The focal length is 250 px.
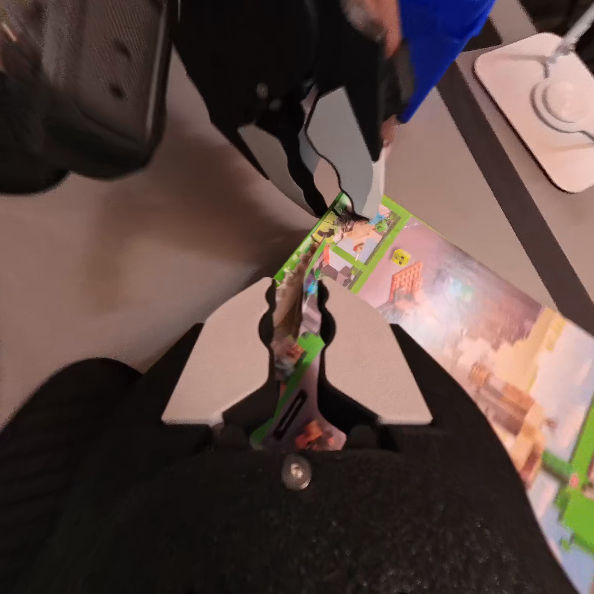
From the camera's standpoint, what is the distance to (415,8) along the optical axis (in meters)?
0.214

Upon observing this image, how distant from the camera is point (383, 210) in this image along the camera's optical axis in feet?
0.619

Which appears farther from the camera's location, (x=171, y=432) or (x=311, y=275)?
(x=311, y=275)

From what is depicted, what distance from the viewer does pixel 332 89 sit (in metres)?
0.108

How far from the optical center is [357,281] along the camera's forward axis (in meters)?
0.174

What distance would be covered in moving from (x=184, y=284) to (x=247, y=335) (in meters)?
0.189

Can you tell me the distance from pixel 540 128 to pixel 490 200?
0.137 m

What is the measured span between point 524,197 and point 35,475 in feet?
1.838

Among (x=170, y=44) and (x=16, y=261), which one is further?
(x=16, y=261)

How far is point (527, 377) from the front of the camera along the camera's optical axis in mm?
169

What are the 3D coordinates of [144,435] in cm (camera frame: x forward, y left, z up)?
(5.9, 3.6, -3.3)

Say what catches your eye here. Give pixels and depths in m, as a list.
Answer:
- table (161, 244): 0.255 m
- shiny metal screw (296, 471): 0.052 m
- lego set box (450, 308): 0.175 m

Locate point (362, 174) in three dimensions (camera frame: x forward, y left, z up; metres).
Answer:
(0.141, -0.037, 0.069)

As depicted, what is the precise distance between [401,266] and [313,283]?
2.58 inches

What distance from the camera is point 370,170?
0.449ft

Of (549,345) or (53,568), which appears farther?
(549,345)

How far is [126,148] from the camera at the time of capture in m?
0.066

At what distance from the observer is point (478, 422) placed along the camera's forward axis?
6.2 cm
